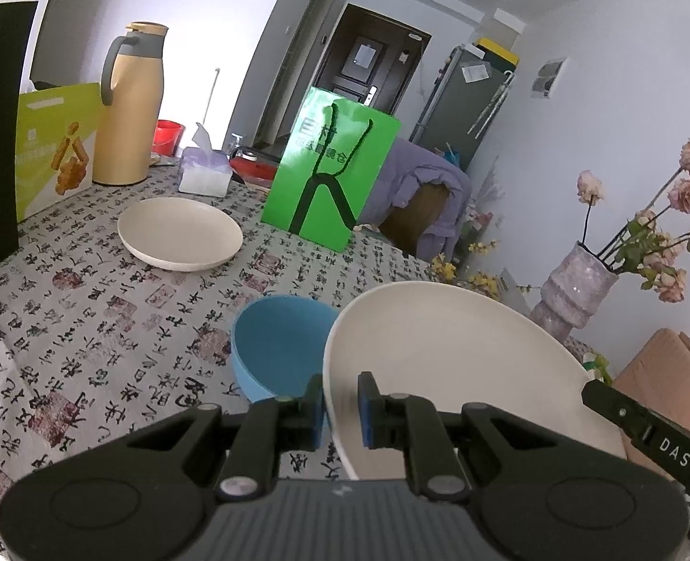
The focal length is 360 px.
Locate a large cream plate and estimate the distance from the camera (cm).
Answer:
(442,368), 21.9 cm

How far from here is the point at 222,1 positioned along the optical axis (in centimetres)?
215.1

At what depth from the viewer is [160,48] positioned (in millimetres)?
503

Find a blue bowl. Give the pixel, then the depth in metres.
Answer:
(276, 345), 0.394 metres

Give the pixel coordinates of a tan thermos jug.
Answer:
(127,107)

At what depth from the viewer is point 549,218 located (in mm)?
1531

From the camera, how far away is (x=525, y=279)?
61.34 inches

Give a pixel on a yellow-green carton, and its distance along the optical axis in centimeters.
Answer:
(58, 145), 40.9 centimeters

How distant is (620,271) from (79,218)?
41.85 inches

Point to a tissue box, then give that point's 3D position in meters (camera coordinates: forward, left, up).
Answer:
[205, 171], at (0.660, 0.282, 0.223)

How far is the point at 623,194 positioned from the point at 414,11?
4.418m

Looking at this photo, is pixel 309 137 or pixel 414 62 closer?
pixel 309 137

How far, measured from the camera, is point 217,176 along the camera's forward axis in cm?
67.6

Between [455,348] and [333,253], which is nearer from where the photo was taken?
[455,348]

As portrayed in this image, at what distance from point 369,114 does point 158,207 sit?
404 mm

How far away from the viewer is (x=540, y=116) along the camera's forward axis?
1915mm

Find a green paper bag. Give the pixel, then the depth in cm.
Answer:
[329,169], 63.8 cm

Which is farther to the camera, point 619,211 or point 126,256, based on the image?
point 619,211

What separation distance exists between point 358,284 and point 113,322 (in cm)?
41.5

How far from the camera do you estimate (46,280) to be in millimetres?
339

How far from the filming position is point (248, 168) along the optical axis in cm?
160.9

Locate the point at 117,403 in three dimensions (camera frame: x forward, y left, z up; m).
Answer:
(0.275, 0.219, -0.115)

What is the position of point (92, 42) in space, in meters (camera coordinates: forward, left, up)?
(2.299, 2.574, 2.483)
